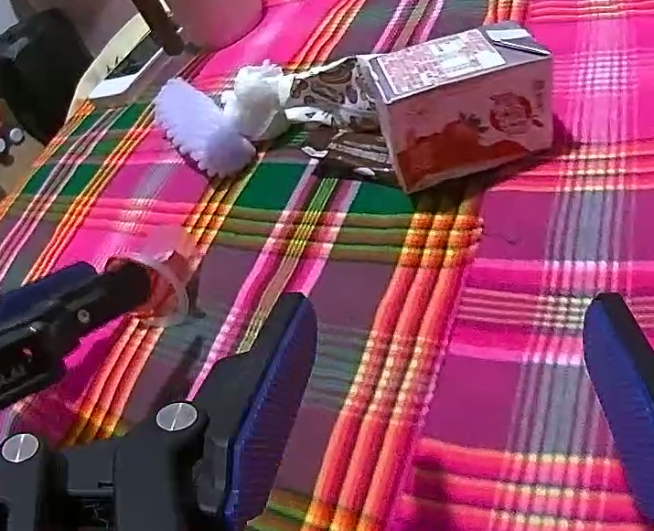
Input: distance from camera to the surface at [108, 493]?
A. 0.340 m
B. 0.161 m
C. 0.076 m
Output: C. 0.076 m
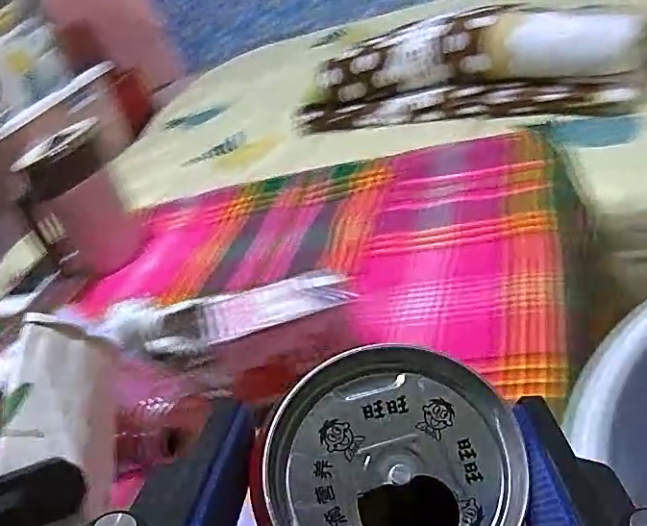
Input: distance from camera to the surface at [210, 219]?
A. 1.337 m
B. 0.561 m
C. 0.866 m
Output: B. 0.561 m
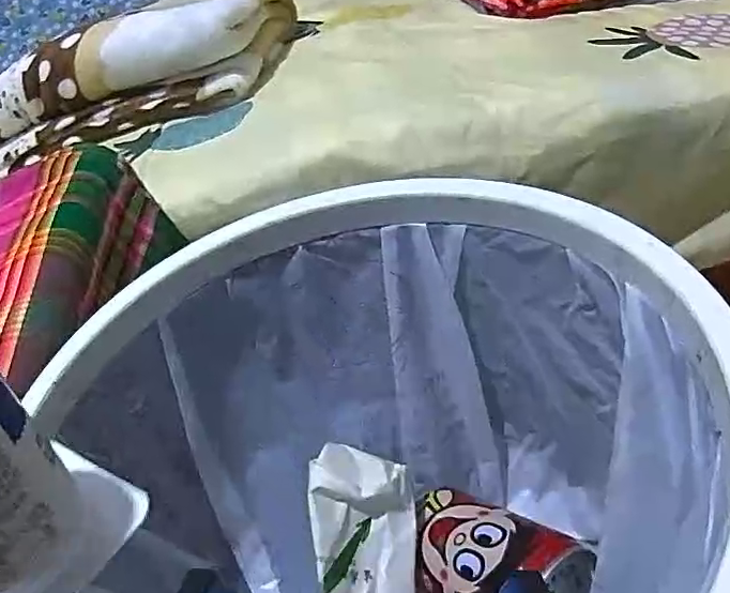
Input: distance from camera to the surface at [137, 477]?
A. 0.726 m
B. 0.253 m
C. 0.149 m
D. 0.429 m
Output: B. 0.253 m
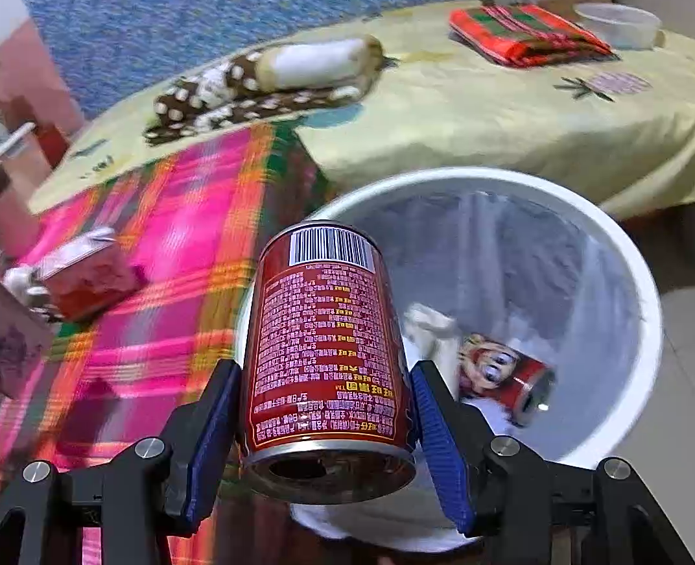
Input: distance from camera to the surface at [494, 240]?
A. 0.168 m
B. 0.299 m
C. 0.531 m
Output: B. 0.299 m
